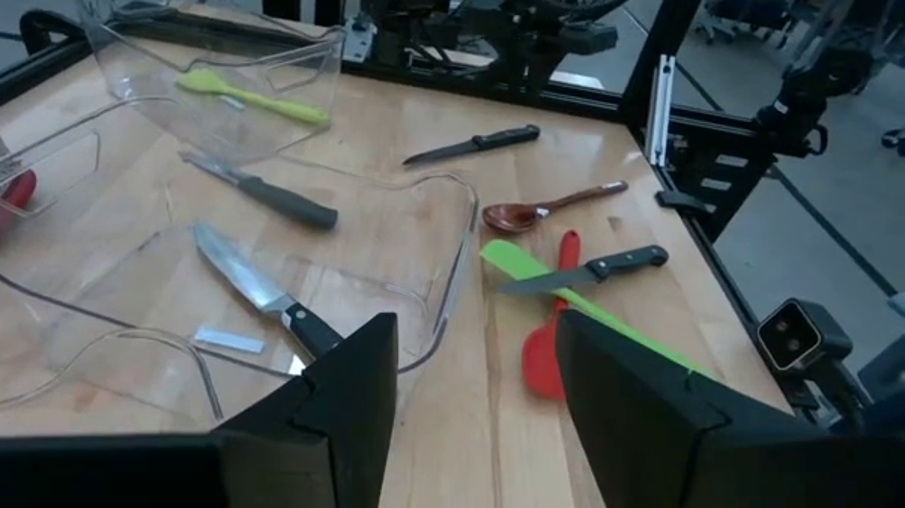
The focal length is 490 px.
Q1. If you faced the camera, which of your ears, right or left, would be nearer to the handle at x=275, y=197? Answer in JSON.
A1. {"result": "right"}

Q2. Which edge of the handle, left or right as the camera sees it, should a person grab to hold it at the end farthest from the gripper? Answer in JSON.
A2. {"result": "left"}

